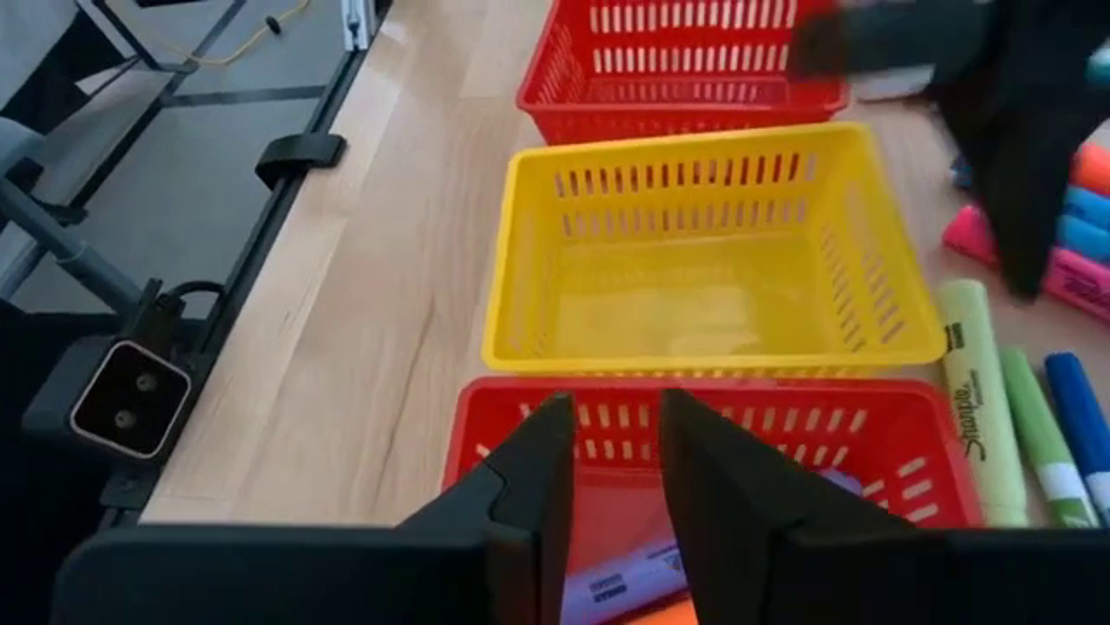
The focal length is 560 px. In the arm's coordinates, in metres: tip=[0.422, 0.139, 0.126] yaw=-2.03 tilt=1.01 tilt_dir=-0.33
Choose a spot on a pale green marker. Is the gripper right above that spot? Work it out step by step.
Pale green marker: at (1046, 450)
Going straight down, the gripper lands at: (651, 547)
Gap right in the picture ≈ 0.141 m
Gap up in the picture ≈ 0.028 m
Picture right, in the arm's axes = (cos(yaw), sin(yaw)) = (cos(-2.03), sin(-2.03)) = (-0.443, -0.896)
Picture up, in the arm's axes = (-sin(yaw), cos(yaw)) = (0.896, -0.443)
Move = gap right · picture right + gap up · picture up = 0.141 · (-0.443, -0.896) + 0.028 · (0.896, -0.443) = (-0.037, -0.139) m
Target = tip + move = (0.422, 0.139) + (-0.037, -0.139) = (0.385, 0.000) m
Length of the move = √((-0.037)² + (-0.139)²) = 0.144 m
Lined up (within 0.02 m)? 0.144 ≥ 0.02, so no
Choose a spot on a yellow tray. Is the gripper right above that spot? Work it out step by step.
Yellow tray: at (706, 252)
Going straight down, the gripper lands at: (651, 547)
Gap right in the picture ≈ 0.039 m
Gap up in the picture ≈ 0.138 m
Picture right, in the arm's axes = (cos(yaw), sin(yaw)) = (cos(-2.03), sin(-2.03)) = (-0.443, -0.896)
Picture up, in the arm's axes = (-sin(yaw), cos(yaw)) = (0.896, -0.443)
Move = gap right · picture right + gap up · picture up = 0.039 · (-0.443, -0.896) + 0.138 · (0.896, -0.443) = (0.106, -0.096) m
Target = tip + move = (0.422, 0.139) + (0.106, -0.096) = (0.528, 0.043) m
Length of the move = √(0.106² + (-0.096)²) = 0.143 m
Lined up (within 0.02 m)? 0.143 ≥ 0.02, so no
